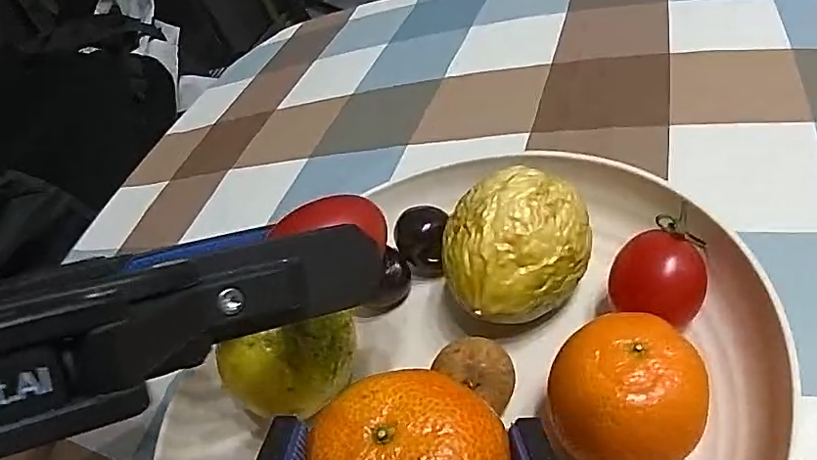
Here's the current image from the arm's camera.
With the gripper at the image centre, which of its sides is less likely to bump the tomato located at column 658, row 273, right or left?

Left

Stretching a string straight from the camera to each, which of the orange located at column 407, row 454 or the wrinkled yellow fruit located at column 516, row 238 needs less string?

The orange

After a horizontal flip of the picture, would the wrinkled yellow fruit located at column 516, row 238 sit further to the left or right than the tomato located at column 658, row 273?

Right

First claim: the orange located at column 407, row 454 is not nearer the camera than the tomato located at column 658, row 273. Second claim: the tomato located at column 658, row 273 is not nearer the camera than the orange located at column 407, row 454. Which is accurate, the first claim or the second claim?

The second claim

